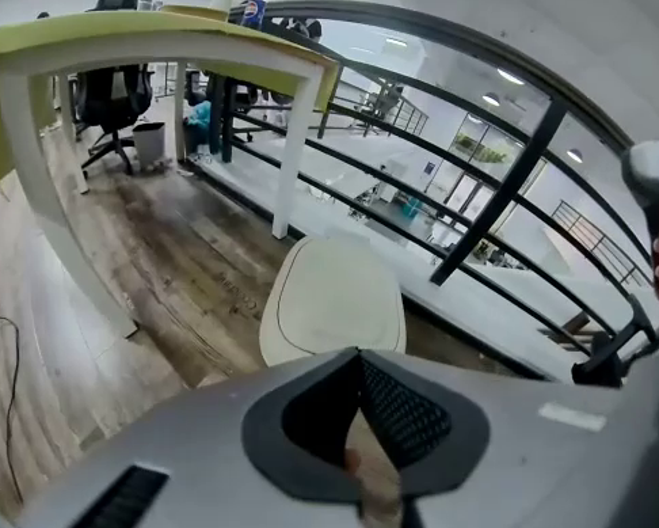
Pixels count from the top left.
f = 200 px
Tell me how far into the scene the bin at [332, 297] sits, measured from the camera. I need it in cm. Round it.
32
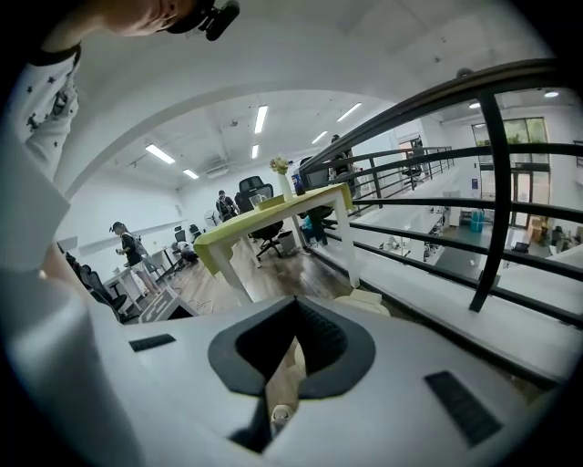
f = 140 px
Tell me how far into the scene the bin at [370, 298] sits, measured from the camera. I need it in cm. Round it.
37
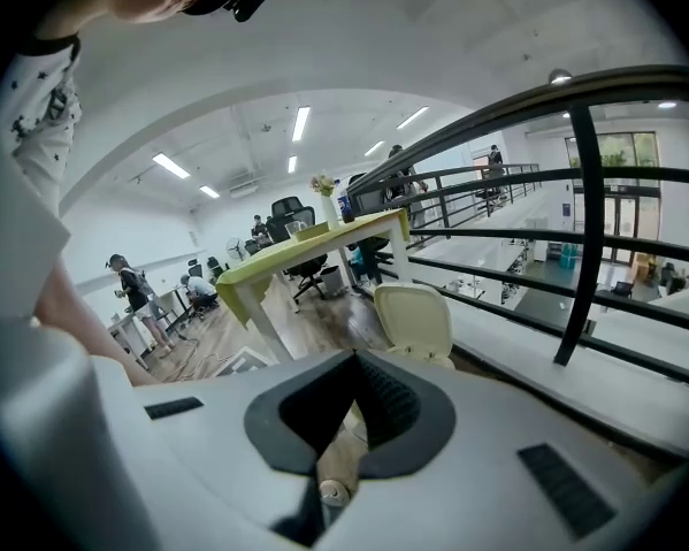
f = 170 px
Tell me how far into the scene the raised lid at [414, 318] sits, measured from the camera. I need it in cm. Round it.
39
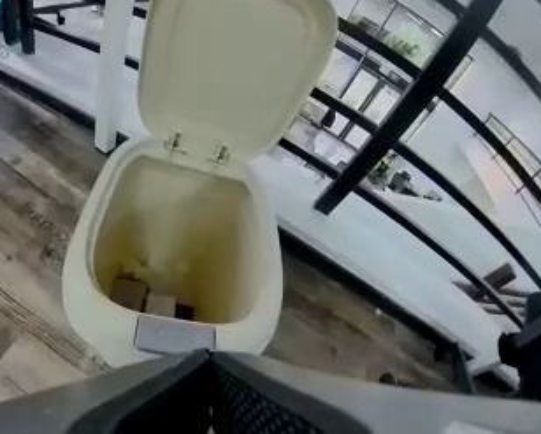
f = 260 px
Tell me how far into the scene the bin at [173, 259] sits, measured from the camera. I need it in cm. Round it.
54
